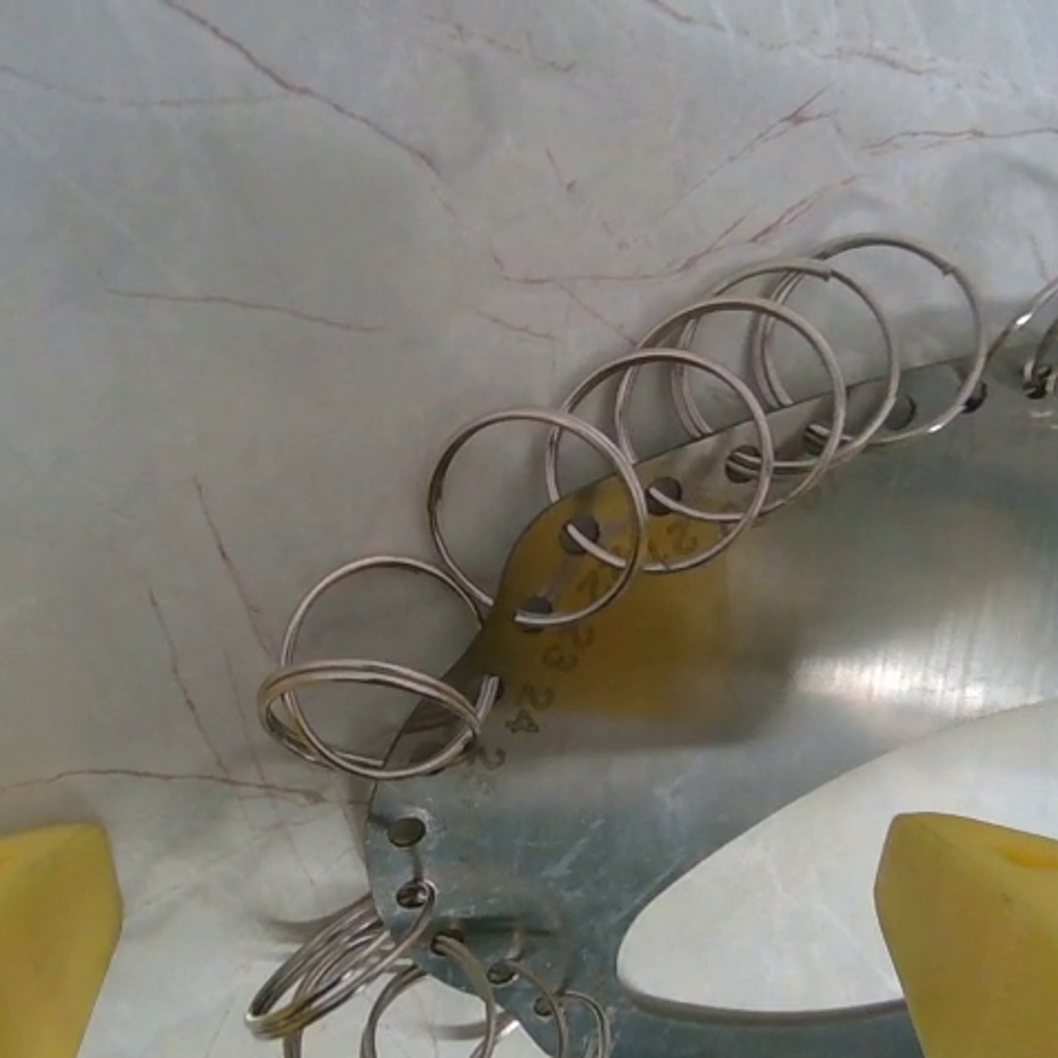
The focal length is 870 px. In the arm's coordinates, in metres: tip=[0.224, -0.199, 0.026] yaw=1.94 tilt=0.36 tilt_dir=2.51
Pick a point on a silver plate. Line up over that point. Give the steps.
Silver plate: at (1012, 560)
Spot straight below the gripper: (470, 816)
Error right in the image ≈ 0.073 m
Error up in the image ≈ 0.025 m
Image right, in the arm's axes = (cos(yaw), sin(yaw)) = (cos(1.94), sin(1.94)) = (-0.361, 0.933)
Image up, in the arm's axes = (-sin(yaw), cos(yaw)) = (-0.933, -0.361)
Move = error right × image right + error up × image up = 0.073 × (-0.361, 0.933) + 0.025 × (-0.933, -0.361) = (-0.050, 0.059) m
New position = tip + move = (0.224, -0.199) + (-0.050, 0.059) = (0.174, -0.140) m
Length of the move = √((-0.050)² + 0.059²) = 0.077 m
Lined up before moving (within 0.02 m)? 0.077 ≥ 0.02, so no
